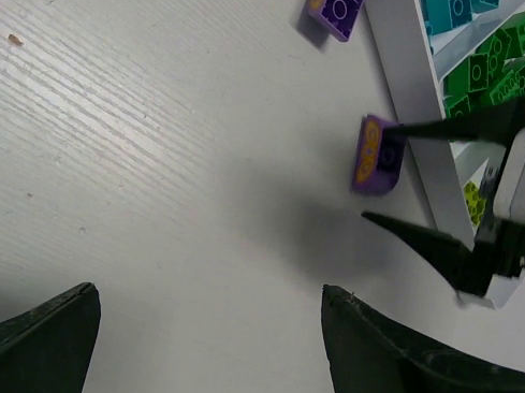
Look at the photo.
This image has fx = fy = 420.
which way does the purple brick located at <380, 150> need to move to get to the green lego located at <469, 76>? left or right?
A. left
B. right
B
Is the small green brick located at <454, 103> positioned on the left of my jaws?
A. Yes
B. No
B
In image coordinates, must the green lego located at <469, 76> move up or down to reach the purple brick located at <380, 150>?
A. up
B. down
B
